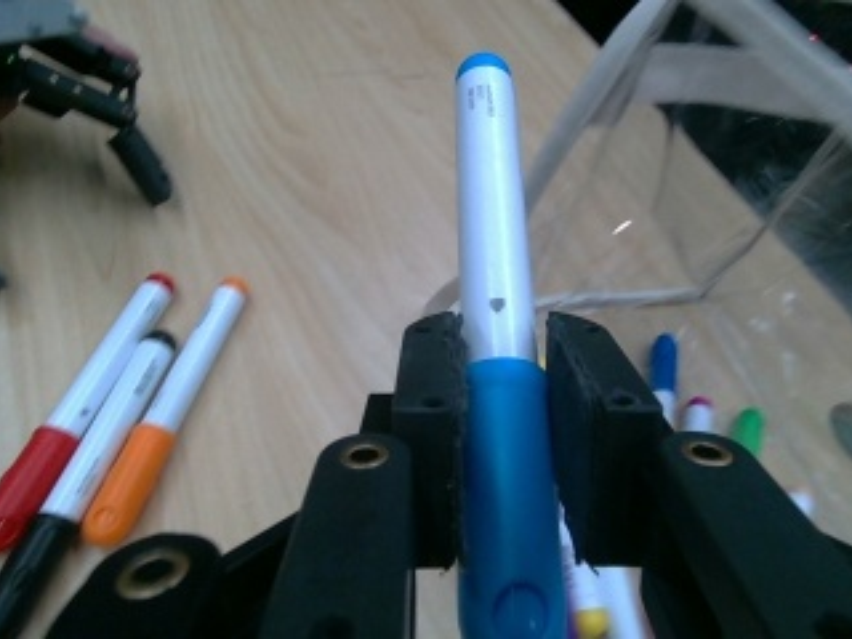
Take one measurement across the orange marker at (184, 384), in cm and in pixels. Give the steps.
Real span ≈ 13.3 cm
Endpoints: (96, 542), (243, 280)
Apparent span = √((243 − 96)² + (542 − 280)²) = 300 px
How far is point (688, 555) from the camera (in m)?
0.062
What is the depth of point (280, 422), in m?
0.270
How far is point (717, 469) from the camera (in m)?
0.067
